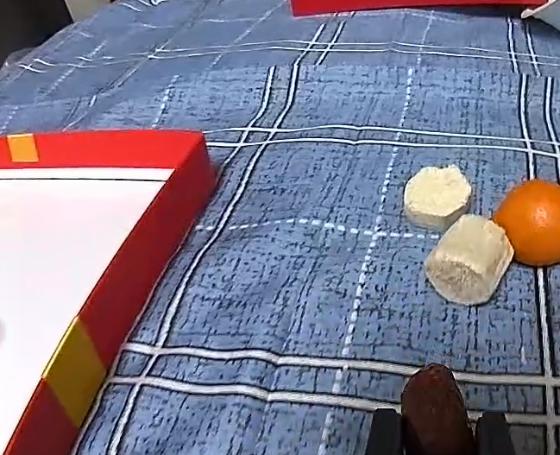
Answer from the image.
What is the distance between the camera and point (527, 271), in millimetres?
It's 186 millimetres away.
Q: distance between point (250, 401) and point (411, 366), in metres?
Roughly 0.053 metres.
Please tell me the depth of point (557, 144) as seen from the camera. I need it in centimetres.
Looks like 25.0 centimetres.
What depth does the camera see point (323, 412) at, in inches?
6.2 inches from the camera.
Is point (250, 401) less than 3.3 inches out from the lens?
No.
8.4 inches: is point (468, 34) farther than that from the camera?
Yes.
